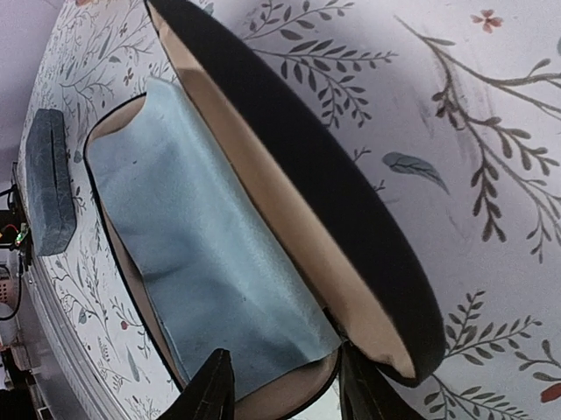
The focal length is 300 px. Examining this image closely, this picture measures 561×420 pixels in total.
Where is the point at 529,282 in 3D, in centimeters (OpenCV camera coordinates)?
(7.9, 2.3, 7.0)

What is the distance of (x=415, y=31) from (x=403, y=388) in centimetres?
13.1

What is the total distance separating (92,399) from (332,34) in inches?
15.78

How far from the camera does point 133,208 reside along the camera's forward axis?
0.129m

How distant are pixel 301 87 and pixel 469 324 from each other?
0.107 meters

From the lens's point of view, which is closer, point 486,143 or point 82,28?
point 486,143

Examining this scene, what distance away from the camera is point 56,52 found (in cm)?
34.0

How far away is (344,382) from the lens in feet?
0.280

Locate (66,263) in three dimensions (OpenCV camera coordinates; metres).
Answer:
(-0.228, 0.059, 0.256)

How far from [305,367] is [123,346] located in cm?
16.4

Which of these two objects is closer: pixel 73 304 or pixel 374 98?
pixel 374 98

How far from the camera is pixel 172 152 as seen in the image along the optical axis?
0.416 ft

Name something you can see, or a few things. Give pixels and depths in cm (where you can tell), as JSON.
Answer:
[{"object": "black hard case", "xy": [298, 210]}, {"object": "grey-blue rectangular case", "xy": [48, 184], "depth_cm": 22.2}, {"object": "pale blue cloth", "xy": [193, 253], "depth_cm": 12.4}]

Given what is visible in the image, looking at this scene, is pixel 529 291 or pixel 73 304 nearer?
pixel 529 291

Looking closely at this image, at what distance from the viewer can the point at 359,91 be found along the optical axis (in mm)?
101

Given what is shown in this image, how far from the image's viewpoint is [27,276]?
15.21 inches

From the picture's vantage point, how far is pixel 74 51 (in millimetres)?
279

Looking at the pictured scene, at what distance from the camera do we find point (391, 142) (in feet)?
0.313
